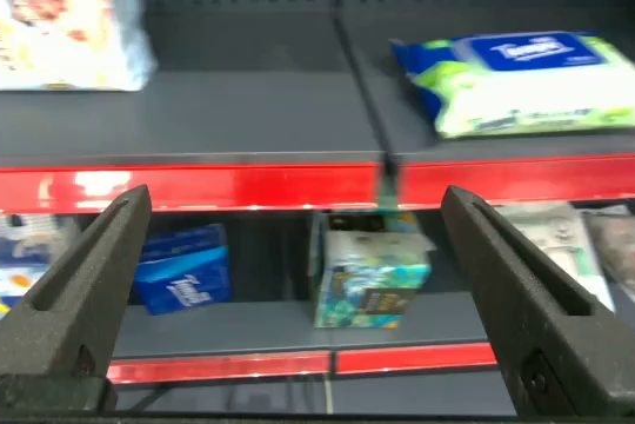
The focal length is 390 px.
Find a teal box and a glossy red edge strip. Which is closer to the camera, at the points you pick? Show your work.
Teal box: pixel (368, 269), depth: about 49.4 cm
Glossy red edge strip: pixel (573, 177), depth: about 33.0 cm
Comparison: 33.0 < 49.4
Closer: glossy red edge strip
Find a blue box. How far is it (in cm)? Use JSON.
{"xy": [180, 282], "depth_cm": 57.9}
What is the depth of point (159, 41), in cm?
45.0
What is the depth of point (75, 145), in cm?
32.0
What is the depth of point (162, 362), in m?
0.612
